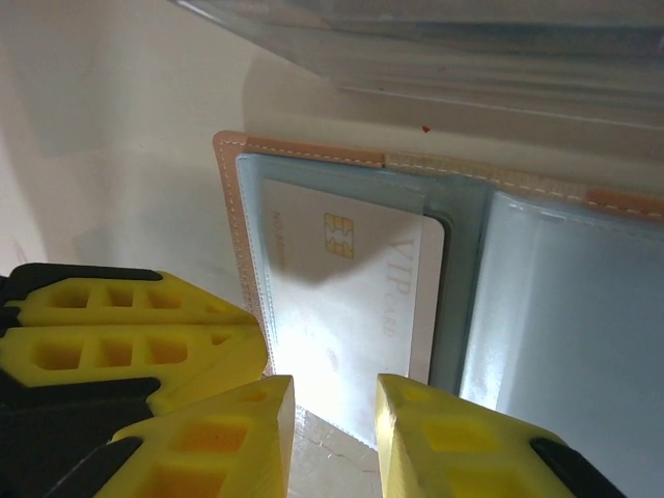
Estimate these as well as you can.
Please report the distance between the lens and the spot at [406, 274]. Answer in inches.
About 3.8 in.
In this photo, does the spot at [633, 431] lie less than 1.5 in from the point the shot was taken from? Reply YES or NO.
NO
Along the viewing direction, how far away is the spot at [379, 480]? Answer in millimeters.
Roughly 162 mm from the viewpoint.
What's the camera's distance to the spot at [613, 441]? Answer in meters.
It's 0.083 m away.
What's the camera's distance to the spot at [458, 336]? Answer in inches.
That's 3.8 in.
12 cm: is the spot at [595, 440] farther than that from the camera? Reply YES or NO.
NO
